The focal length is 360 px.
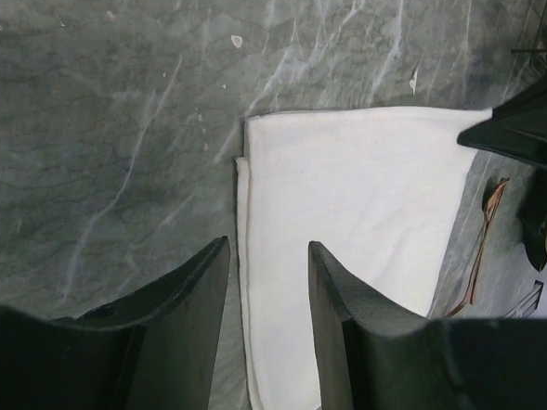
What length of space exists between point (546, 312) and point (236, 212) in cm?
92.8

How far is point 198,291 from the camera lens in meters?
0.10

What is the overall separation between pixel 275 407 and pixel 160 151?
9.39 inches

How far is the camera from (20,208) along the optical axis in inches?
6.11

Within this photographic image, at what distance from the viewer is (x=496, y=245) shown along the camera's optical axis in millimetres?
549

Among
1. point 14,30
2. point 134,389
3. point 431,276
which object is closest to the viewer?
point 134,389

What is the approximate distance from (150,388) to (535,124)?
345 mm

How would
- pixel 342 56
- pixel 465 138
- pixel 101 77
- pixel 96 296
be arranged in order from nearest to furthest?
pixel 101 77
pixel 96 296
pixel 342 56
pixel 465 138

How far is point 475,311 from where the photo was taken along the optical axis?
1.882ft

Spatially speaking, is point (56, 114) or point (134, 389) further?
point (56, 114)

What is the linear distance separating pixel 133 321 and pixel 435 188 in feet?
1.12

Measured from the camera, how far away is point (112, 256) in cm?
18.6

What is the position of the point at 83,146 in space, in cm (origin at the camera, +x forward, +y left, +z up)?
(16.3, 8.5, 2.6)

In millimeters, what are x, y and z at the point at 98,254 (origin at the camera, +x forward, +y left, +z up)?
(181, 86, -25)

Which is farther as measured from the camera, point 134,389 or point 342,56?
point 342,56

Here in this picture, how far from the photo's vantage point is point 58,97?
0.501ft

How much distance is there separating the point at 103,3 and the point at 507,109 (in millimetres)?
306

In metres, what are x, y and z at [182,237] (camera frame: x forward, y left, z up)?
(0.207, 0.051, -0.018)

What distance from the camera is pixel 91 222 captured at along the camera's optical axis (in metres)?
0.17

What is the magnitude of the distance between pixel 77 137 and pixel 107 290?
3.10 inches

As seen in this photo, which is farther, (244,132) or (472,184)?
(472,184)

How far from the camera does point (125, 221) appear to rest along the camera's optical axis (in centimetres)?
18.5

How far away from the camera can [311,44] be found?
227 millimetres
